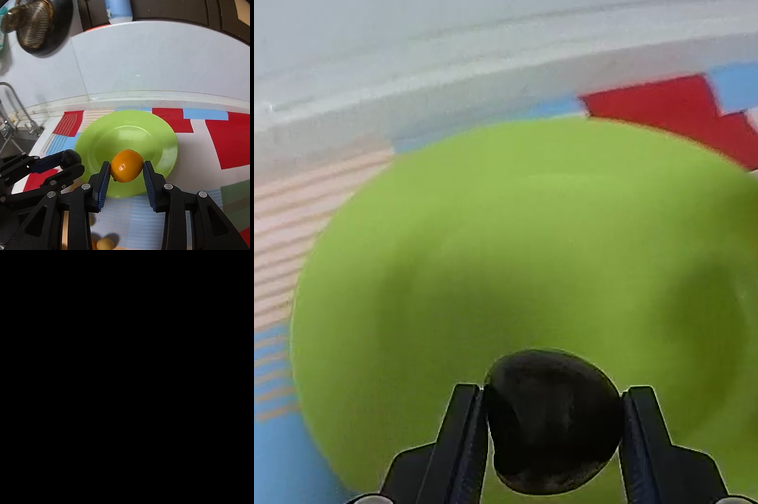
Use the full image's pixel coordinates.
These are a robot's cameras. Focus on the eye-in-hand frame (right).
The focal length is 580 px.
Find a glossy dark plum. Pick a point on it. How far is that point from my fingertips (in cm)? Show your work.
Where the fingertips would meet: at (550, 406), depth ≈ 13.1 cm
Glossy dark plum: at (552, 423), depth ≈ 10.1 cm
Forward = object depth - fingertip depth = 10.1 - 13.1 = -3.0 cm
Right of the fingertips ≈ 0.0 cm
Down from the fingertips ≈ -0.5 cm
Total distance = √(forward² + right² + down²) = √((-3.0)² + 0.0² + (-0.5)²) = 3.0 cm
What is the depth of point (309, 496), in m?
0.17
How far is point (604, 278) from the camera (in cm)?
23.8
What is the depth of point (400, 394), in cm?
19.1
